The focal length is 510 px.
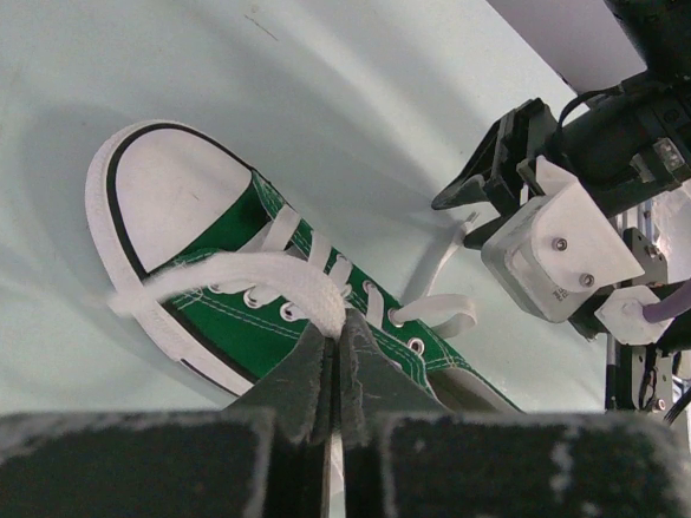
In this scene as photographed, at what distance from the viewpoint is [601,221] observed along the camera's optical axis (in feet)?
0.663

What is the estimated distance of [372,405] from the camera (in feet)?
0.255

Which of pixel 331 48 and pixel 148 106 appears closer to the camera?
pixel 148 106

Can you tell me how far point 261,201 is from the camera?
0.760 ft

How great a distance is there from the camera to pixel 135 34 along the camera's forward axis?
0.899 ft

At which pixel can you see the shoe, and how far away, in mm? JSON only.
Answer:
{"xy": [249, 326], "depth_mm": 223}

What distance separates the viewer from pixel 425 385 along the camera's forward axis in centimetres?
23.9

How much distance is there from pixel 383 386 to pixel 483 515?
0.188ft

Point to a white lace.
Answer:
[232,273]

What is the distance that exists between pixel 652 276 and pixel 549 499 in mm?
576

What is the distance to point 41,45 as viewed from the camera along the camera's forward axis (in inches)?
9.59

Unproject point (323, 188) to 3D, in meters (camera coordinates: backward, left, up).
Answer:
(-0.319, 0.014, 0.044)

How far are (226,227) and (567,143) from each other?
177mm

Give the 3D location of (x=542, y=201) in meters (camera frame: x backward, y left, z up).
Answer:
(-0.219, -0.086, 0.025)

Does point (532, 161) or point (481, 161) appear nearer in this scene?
point (532, 161)

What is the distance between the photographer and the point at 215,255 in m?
0.214

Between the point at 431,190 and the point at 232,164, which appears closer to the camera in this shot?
the point at 232,164

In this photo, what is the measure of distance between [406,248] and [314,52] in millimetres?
150

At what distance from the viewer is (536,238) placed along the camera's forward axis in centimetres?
20.1
